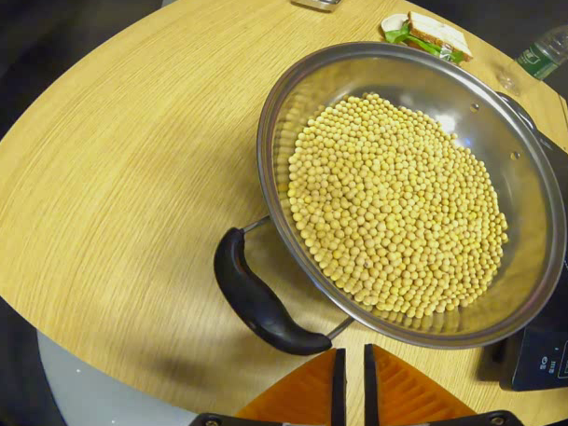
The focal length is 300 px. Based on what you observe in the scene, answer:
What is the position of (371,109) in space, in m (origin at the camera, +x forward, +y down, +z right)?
(0.236, -0.104, 0.073)

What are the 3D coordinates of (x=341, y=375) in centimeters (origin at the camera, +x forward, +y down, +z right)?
(10.5, 7.8, 2.0)

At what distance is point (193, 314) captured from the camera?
17.7 cm

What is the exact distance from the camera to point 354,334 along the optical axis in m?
0.18

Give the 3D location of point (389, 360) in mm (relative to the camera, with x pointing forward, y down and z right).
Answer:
(114, 78, 44)

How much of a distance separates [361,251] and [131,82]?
10.83 inches

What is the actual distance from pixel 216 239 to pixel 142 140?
11.4 cm

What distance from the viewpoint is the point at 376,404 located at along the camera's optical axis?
0.266ft

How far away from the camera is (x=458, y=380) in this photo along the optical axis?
0.17 m

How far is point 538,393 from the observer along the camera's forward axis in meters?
0.16

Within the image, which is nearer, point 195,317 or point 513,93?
point 195,317

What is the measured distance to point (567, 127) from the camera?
1.117 feet

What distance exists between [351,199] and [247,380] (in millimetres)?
160

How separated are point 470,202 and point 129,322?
0.936 feet

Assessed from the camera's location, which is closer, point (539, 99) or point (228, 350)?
point (228, 350)

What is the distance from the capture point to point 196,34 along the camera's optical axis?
0.28 metres

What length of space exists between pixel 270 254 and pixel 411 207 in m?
0.11

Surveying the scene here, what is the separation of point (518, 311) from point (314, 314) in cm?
13.9

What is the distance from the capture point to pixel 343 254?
188mm

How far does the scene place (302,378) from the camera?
0.10 metres
